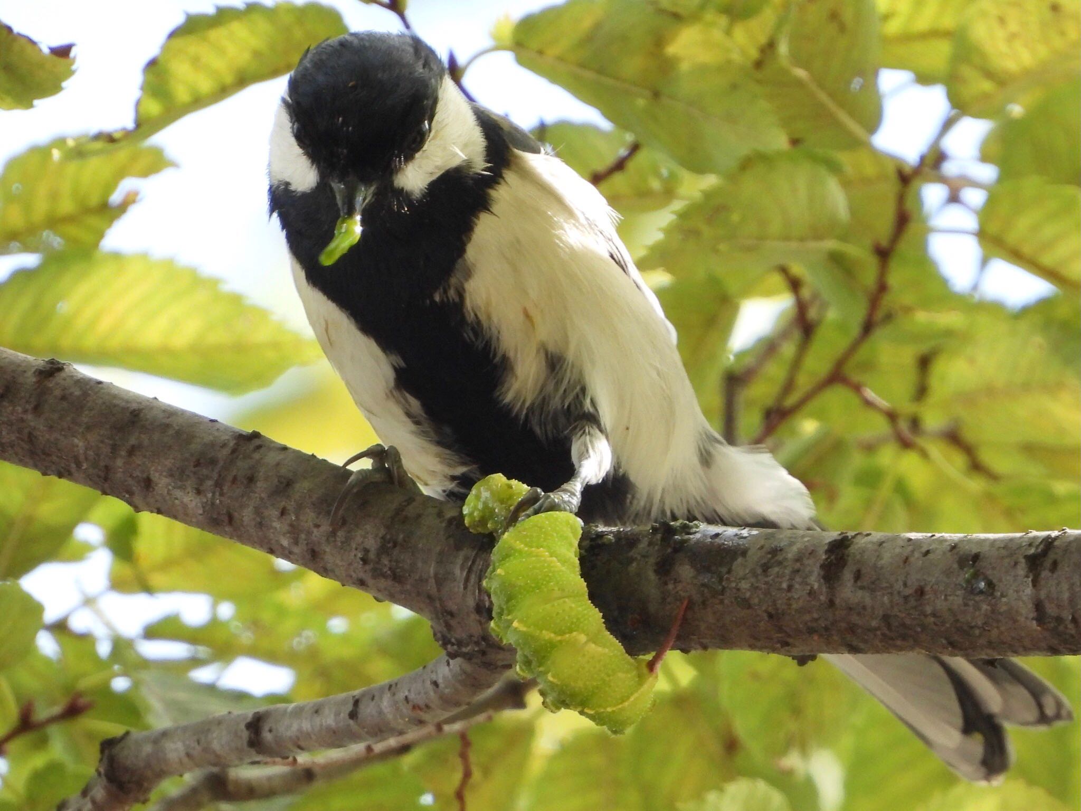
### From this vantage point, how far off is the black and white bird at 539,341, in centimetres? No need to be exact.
25 cm

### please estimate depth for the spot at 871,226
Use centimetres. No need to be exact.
28 cm

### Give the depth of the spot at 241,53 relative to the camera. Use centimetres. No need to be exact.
24 cm

